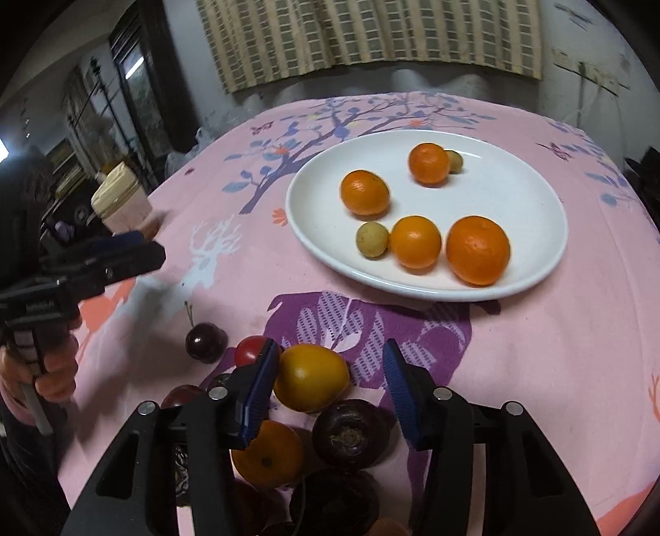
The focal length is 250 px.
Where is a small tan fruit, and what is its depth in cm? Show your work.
Location: (372, 239)
Endpoints: (370, 259), (373, 221)
Size in the image = sqrt((373 - 370)**2 + (259 - 221)**2) = 38 px
True size ~ 2.7 cm
Distance from the camera = focal length * true size / size in the image = 250 * 2.7 / 38 = 17.8 cm
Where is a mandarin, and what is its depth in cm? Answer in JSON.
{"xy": [477, 251], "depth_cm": 13.2}
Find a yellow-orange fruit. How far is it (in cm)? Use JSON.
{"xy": [310, 377], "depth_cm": 11.7}
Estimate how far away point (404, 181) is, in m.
0.248
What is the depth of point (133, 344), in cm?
18.9
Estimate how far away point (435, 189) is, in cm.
23.0
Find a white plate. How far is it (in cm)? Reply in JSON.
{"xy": [548, 251], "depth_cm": 13.3}
